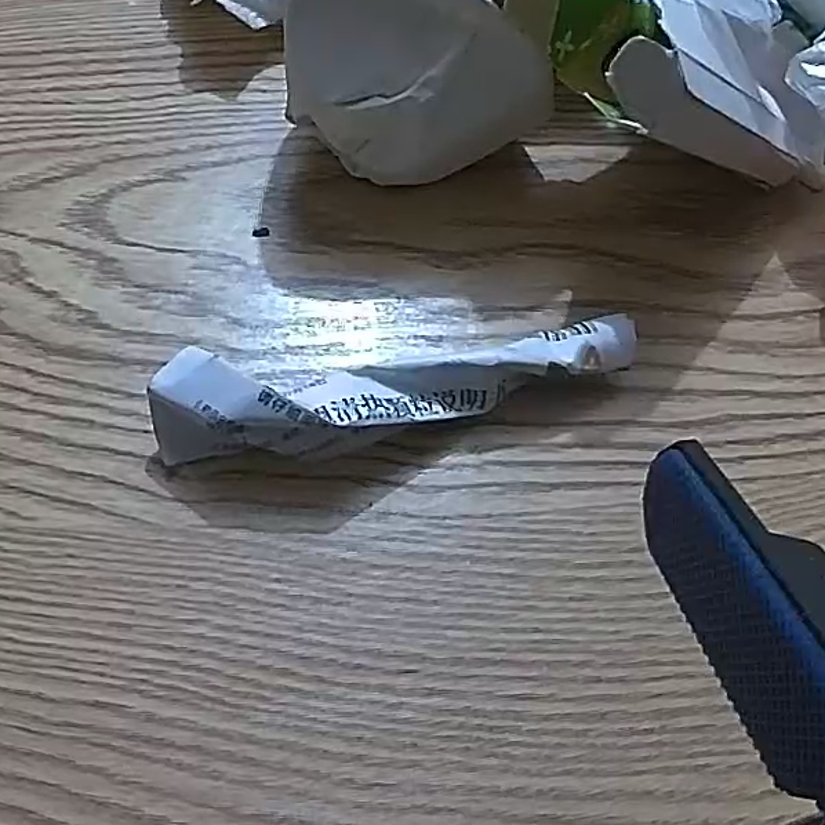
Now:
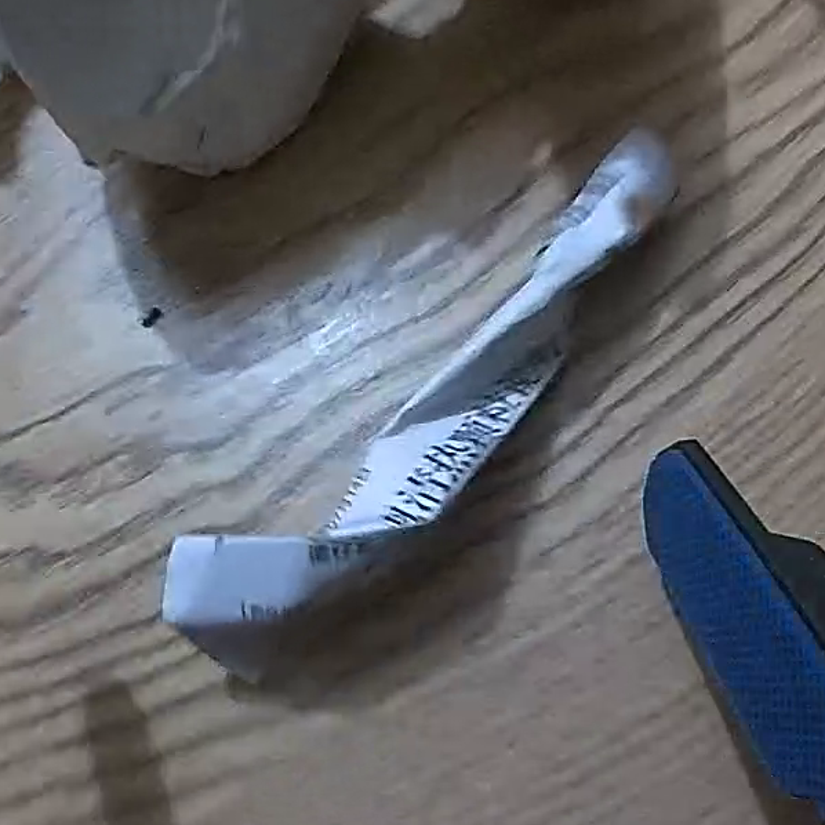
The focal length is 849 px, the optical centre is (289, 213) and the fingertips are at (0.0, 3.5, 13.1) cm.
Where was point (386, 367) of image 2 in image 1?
[378, 348]
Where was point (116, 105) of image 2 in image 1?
[325, 92]
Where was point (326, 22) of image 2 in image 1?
[489, 129]
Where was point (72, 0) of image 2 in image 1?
[339, 11]
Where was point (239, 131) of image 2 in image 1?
[389, 158]
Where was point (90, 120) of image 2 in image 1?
[304, 91]
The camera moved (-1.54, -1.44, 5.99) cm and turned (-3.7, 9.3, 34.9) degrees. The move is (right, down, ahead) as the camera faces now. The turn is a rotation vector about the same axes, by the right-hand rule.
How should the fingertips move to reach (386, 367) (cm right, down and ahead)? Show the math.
Same point in image 1: (378, 348)
Lens distortion: small
Corrected for the turn = (378, 348) rotated by (3.7, -9.3, -34.9) degrees = (292, 261)
Parallax in y = 261 − 367 = -106 px
Pixels from centre = 261 − 213 = 48 px
Depth = (focal length × move down − pixels from centre × move ahead) / parallax = (849 × (-1.44) − 48 × 5.99) / (-106) = (-1222.56 − 287.52) / (-106) = -1510.08 / (-106) = 14.2 cm
Right of the camera = (x − centre x) × depth / focal length = (386 − 289) × 14.2 / 849 = 1.6 cm
Down from the camera = (y − centre y) × depth / focal length = (367 − 213) × 14.2 / 849 = 2.6 cm
Offset = (right, down, depth) − fingertips = (1.6, 2.6, 14.2) − (0.0, 3.5, 13.1) = (1.6, -0.9, 1.1) cm
Between the fingers? maybe
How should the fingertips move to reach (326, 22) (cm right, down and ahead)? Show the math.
Same point in image 1: (489, 129)
Lens distortion: small
Corrected for the turn = (489, 129) rotated by (3.7, -9.3, -34.9) degrees = (258, 20)
Parallax in x = 258 − 326 = -68 px
Pixels from centre = 258 − 289 = -31 px
Depth = (focal length × move right − pixels from centre × move ahead) / parallax = (849 × (-1.54) − (-31) × 5.99) / (-68) = (-1307.46 − (-185.69)) / (-68) = -1121.77 / (-68) = 16.5 cm
Right of the camera = (x − centre x) × depth / focal length = (326 − 289) × 16.5 / 849 = 0.7 cm
Down from the camera = (y − centre y) × depth / focal length = (22 − 213) × 16.5 / 849 = -3.7 cm
Offset = (right, down, depth) − fingertips = (0.7, -3.7, 16.5) − (0.0, 3.5, 13.1) = (0.7, -7.2, 3.4) cm
Between the fingers? no
